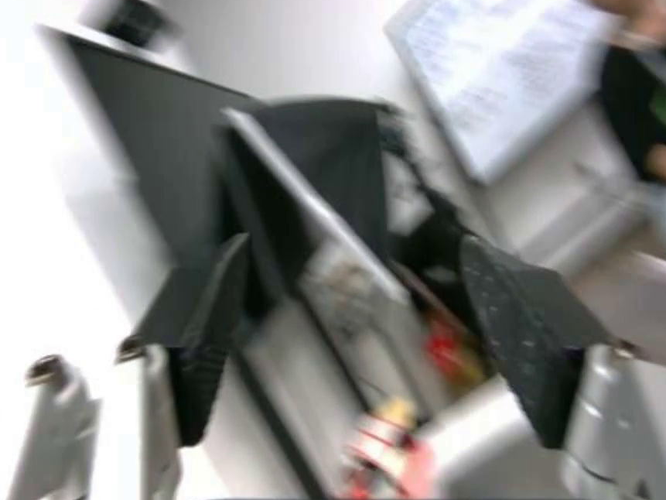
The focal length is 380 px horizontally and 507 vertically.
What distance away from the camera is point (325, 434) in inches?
49.44

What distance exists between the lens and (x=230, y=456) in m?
0.927

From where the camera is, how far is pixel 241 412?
3.356ft

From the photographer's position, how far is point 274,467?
1.026 m
